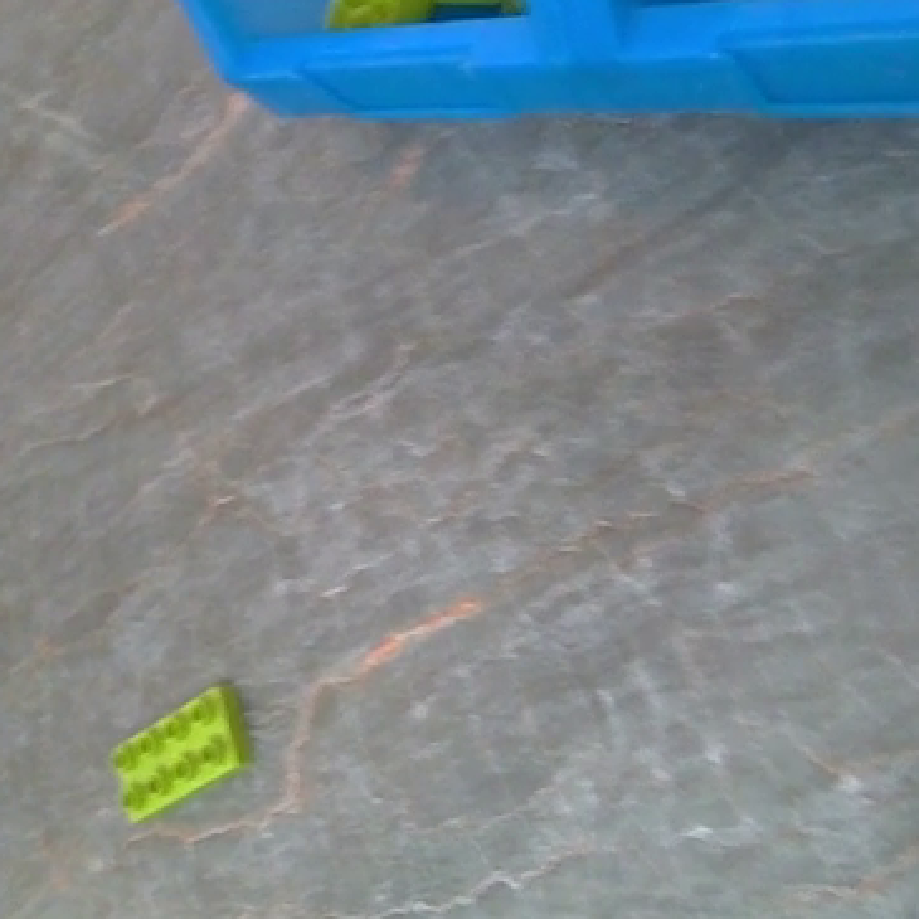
**The lime green brick at pixel 197,746 is where the blue bin at pixel 660,11 has to end up. Which way does it move, left or right?**
left

**Assuming the blue bin at pixel 660,11 stays put, should the lime green brick at pixel 197,746 be carried down or up in the picture to reach it?**
up

**The blue bin at pixel 660,11 is the target. Does the lime green brick at pixel 197,746 need to go farther from the camera or closer to it to reach it? Answer with one word.**
closer

